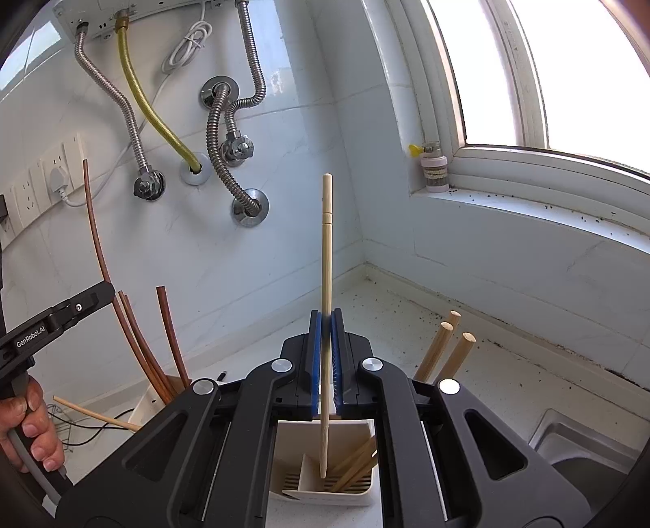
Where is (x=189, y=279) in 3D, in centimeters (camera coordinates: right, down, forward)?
(-23.0, 4.0, 38.4)

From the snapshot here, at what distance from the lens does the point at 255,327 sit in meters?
0.470

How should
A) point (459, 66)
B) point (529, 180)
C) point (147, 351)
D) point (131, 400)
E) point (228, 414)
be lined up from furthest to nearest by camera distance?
point (131, 400)
point (459, 66)
point (529, 180)
point (147, 351)
point (228, 414)

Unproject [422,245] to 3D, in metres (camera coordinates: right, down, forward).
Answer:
(0.174, -0.019, 0.414)

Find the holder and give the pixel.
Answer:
(325, 494)

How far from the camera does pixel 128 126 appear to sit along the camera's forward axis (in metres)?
0.239

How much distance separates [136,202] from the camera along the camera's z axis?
30.2 cm

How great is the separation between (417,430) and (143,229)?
16.57 inches

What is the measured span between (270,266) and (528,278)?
0.431 m

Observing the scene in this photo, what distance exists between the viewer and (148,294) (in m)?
0.348

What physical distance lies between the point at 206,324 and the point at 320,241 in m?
0.279

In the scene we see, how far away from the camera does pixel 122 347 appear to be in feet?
1.093

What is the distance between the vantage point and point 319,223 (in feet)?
1.611

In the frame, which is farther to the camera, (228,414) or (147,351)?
(147,351)

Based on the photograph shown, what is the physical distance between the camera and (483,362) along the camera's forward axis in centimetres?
29.5

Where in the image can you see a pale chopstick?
(326,264)

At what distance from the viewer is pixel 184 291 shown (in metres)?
0.384

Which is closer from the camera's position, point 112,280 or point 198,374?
point 112,280

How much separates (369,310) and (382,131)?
33.5 cm
